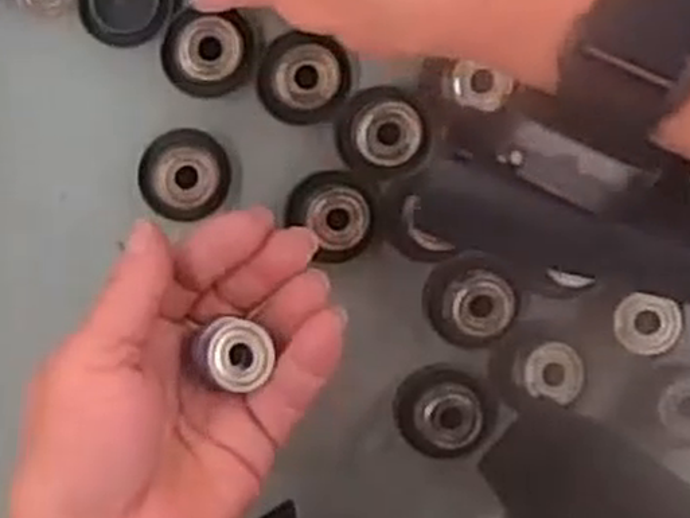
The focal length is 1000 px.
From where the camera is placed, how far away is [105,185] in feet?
1.14

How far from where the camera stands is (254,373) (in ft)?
1.04

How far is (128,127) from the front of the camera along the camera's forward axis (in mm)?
345

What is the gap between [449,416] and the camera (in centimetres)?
37.4

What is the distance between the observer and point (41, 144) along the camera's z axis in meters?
0.34

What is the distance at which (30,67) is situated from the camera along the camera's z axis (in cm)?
33.4

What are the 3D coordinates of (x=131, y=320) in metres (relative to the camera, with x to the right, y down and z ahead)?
(-0.063, 0.019, 0.293)

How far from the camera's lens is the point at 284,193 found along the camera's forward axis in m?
0.36

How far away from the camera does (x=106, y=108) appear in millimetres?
342

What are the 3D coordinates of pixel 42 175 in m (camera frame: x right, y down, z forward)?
(-0.107, -0.030, 0.344)

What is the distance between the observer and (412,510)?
0.39 m

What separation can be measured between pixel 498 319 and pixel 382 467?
67 mm

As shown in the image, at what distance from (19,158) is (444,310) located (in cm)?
15.8

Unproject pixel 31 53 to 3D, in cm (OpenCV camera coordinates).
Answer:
(-10.8, -7.2, 33.3)
